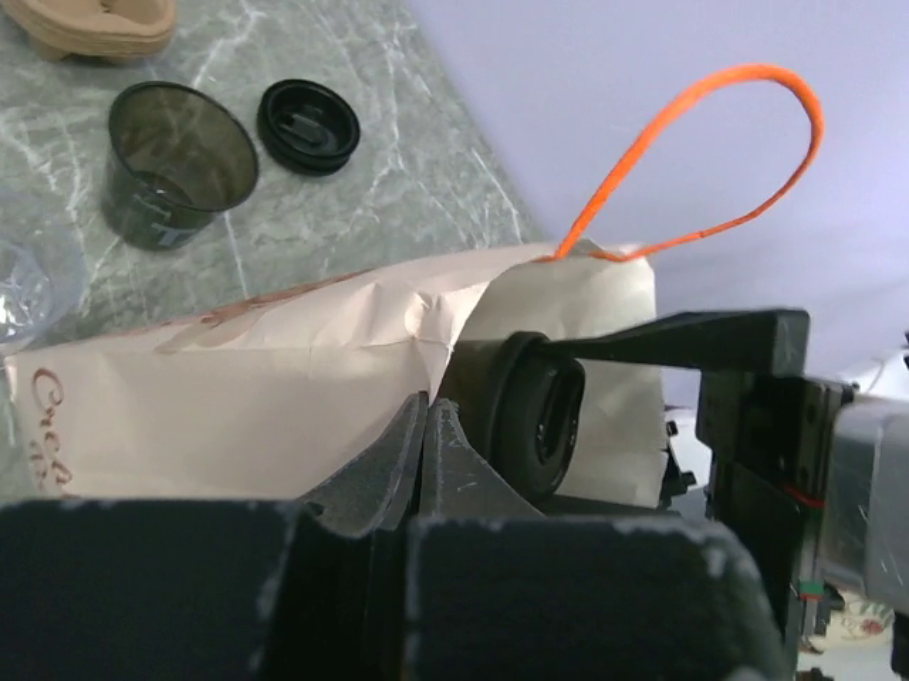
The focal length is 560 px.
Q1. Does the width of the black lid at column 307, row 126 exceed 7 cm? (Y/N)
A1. Y

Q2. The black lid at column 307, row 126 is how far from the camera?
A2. 51.1 cm

